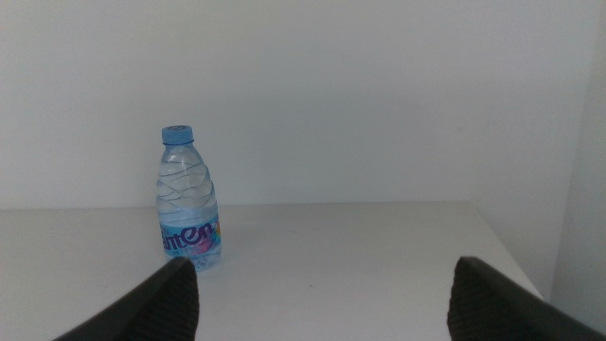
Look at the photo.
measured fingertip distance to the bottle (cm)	37
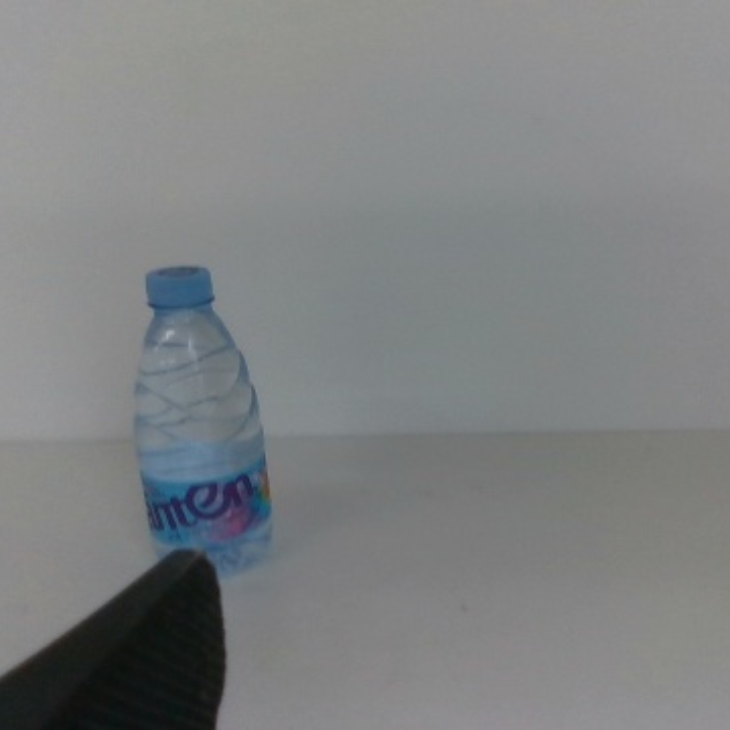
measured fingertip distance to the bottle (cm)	37
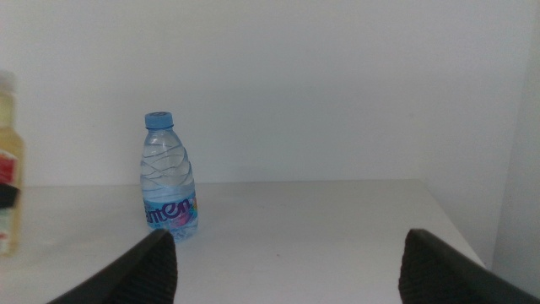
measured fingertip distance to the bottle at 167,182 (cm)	37
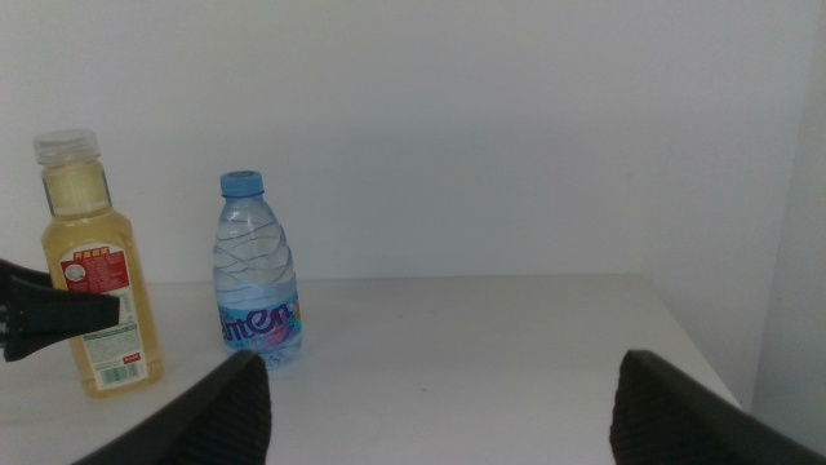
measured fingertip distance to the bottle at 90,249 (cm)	37
